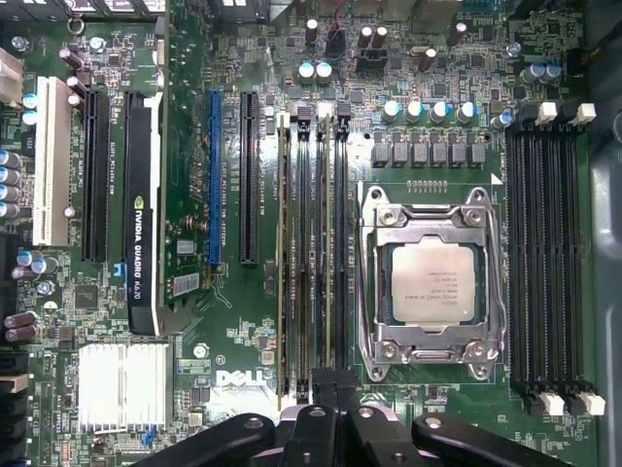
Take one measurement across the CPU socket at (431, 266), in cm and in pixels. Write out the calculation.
Physical size ≈ 8.3 cm
Endpoints: (431, 204), (431, 364)
Size in pixels = 364 - 204 = 160 px
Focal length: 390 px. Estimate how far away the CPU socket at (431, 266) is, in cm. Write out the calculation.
Distance from the camera = focal length × physical size / size in pixels = 390 × 8.3 / 160 = 20.2 cm
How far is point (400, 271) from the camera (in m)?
0.199
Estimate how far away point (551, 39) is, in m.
0.214
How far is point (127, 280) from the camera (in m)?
0.135
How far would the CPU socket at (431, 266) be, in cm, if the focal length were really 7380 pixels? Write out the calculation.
Distance from the camera = focal length × physical size / size in pixels = 7380 × 8.3 / 160 = 382.8 cm
